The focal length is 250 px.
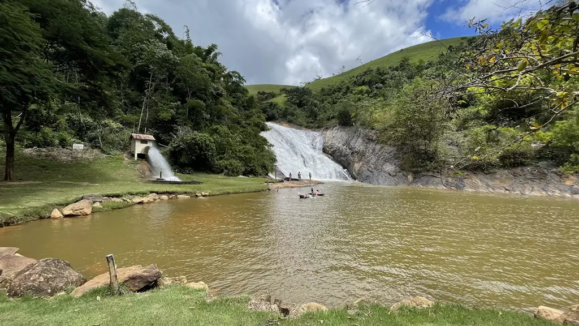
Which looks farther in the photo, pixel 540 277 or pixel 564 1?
pixel 540 277

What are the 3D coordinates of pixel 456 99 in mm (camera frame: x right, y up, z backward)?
(2643, 1010, -4000)

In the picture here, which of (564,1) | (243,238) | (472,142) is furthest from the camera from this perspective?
(472,142)

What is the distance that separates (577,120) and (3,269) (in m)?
33.4

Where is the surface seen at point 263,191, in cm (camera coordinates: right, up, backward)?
(-232, -252, -2269)

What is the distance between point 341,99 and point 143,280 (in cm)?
6237

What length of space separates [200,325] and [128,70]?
70.9 ft

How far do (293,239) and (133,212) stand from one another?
347 inches

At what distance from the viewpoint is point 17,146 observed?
20703 millimetres

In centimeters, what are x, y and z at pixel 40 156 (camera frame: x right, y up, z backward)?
(-2033, 53, -2061)

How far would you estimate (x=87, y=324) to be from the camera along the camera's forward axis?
3666 millimetres

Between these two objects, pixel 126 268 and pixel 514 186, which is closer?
pixel 126 268

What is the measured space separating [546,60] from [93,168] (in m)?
27.1

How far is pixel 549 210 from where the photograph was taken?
593 inches

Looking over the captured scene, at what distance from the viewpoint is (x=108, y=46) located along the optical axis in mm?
17734

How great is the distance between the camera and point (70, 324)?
12.0 ft

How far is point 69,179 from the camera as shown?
18.0m

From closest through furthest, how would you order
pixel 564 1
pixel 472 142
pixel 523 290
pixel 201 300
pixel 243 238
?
pixel 564 1 → pixel 201 300 → pixel 523 290 → pixel 243 238 → pixel 472 142

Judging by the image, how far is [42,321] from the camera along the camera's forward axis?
12.1ft

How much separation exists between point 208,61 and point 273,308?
4782cm

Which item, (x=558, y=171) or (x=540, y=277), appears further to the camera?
(x=558, y=171)

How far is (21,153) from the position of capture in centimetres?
2025

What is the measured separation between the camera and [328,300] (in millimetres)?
5395
